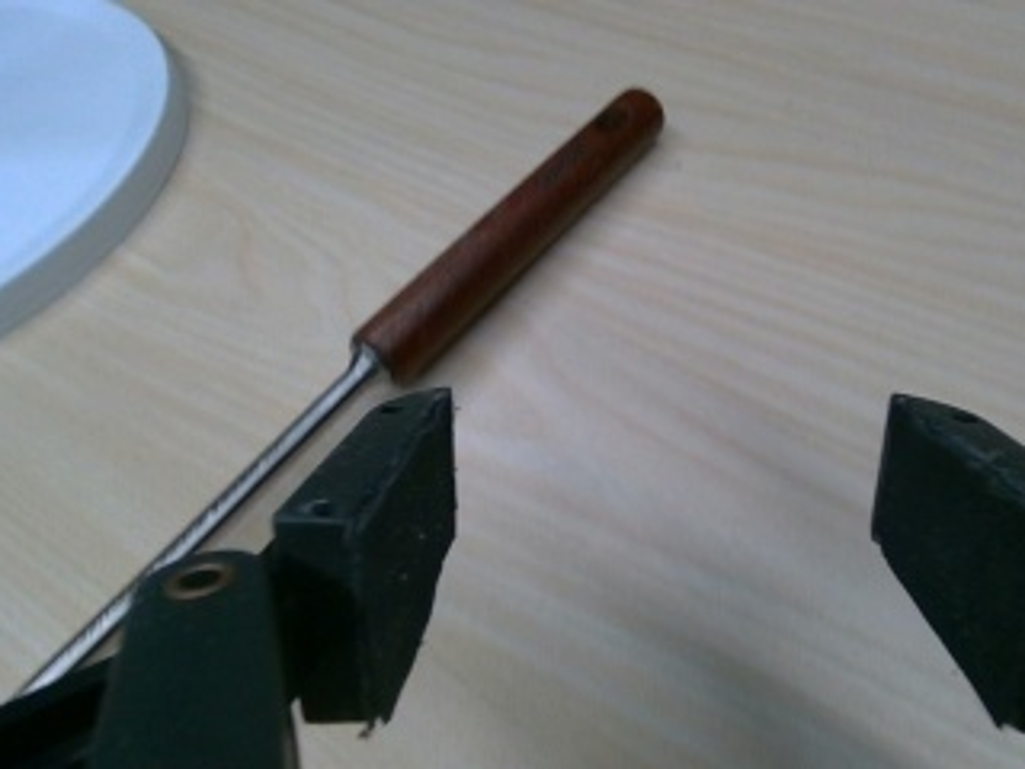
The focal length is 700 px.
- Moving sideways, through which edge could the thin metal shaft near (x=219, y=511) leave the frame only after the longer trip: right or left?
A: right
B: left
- A
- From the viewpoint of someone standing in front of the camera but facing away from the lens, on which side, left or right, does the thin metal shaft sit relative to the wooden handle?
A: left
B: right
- A
